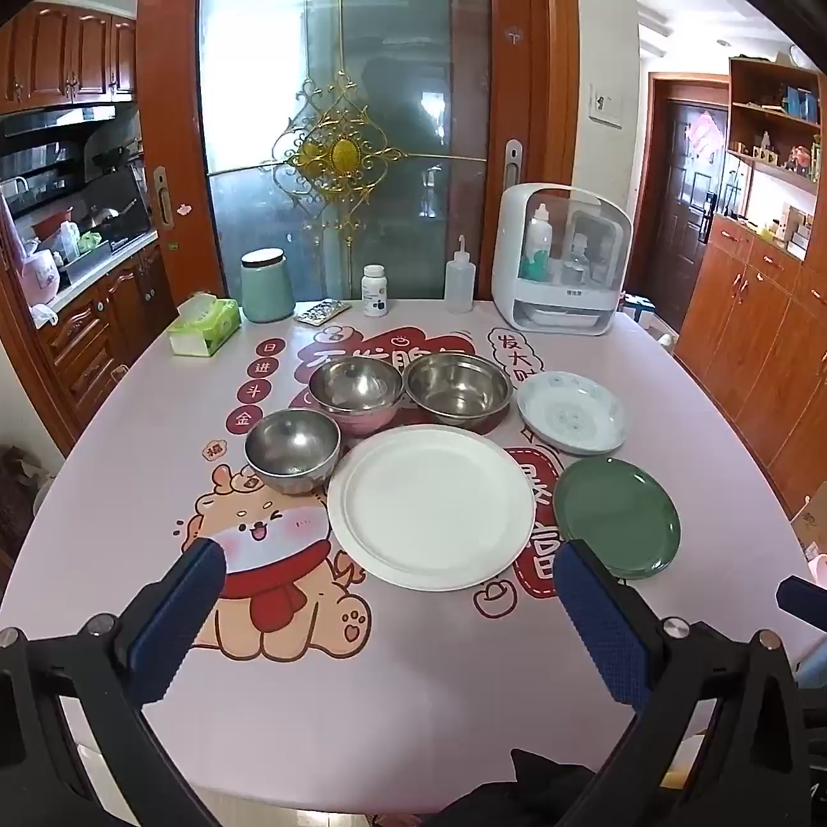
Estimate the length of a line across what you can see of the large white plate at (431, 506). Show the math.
True size: about 22.7 cm
Edges: (327, 507), (534, 507)
Size in the image = 534 - 327 = 207 px
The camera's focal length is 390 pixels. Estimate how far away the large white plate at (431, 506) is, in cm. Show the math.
Distance = focal length * true size / size in the image = 390 * 22.7 / 207 = 42.8 cm
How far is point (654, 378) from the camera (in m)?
0.628
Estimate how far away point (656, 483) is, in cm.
41.6
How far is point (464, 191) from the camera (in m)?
0.715
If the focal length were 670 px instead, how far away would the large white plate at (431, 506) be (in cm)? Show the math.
Distance = focal length * true size / size in the image = 670 * 22.7 / 207 = 73.5 cm
